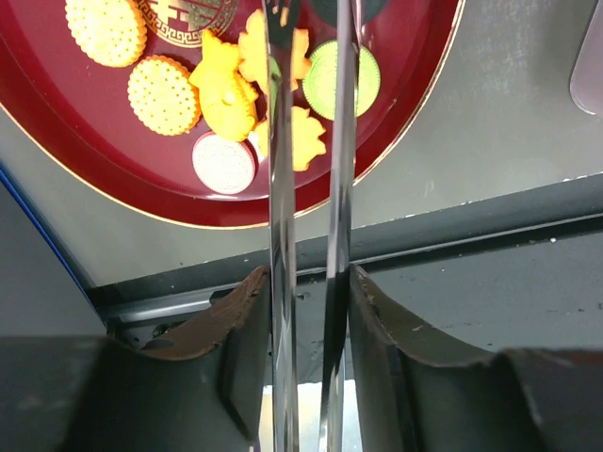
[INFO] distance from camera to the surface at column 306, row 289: 305 millimetres
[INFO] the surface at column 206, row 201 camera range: 274 millimetres
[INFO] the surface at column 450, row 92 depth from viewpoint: 210 millimetres
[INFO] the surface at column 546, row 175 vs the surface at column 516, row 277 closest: The surface at column 546, row 175
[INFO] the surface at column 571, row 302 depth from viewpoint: 257 millimetres
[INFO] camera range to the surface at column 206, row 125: 248 millimetres
